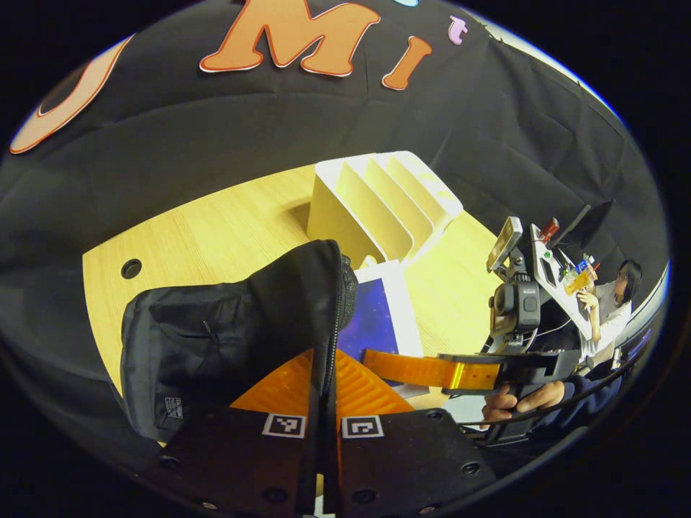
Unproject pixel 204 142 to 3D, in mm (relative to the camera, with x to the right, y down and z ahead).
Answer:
(-307, -305, 383)

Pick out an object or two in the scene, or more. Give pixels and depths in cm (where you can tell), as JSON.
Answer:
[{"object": "person", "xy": [615, 302]}, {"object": "schoolbag", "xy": [222, 338]}, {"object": "counter", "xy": [208, 230], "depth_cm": 47.4}]

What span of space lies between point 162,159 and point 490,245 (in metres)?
1.065

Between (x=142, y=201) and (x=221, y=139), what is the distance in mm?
258

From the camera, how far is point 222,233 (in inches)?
18.90

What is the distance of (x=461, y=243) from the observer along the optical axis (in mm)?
712

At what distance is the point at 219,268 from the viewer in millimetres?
422

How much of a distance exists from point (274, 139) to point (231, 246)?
349 mm

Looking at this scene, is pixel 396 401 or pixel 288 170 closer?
pixel 396 401

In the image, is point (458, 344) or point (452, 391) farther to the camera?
point (458, 344)

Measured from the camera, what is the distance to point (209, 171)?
0.473 m

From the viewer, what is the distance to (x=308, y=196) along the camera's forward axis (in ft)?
2.098

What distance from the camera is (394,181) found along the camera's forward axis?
0.501 meters

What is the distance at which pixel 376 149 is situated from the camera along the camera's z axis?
82.7 cm

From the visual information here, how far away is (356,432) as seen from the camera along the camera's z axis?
0.186 ft

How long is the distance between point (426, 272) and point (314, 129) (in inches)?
21.94

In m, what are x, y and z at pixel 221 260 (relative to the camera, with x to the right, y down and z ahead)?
(-0.261, 0.003, 0.436)

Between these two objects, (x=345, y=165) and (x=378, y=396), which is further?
(x=345, y=165)
